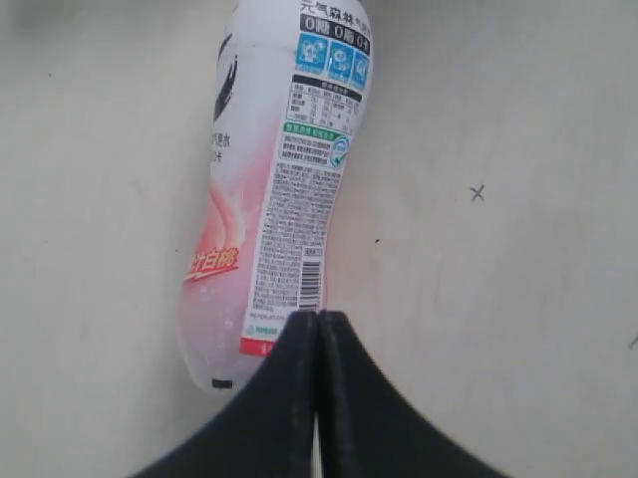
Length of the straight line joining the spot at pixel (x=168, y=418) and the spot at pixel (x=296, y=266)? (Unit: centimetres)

13.5 centimeters

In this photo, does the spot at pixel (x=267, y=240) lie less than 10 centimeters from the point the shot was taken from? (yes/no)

no

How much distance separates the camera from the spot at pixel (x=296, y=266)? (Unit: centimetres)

20.0 centimeters

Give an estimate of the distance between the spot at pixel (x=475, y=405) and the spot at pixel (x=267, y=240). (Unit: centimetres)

14.5 centimeters

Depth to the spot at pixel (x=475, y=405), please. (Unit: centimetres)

25.3 centimeters

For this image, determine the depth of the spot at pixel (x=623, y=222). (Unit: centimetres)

24.2 centimeters

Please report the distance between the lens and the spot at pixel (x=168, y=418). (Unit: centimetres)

27.0 centimeters

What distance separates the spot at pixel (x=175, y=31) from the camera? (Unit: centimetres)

25.9 centimeters

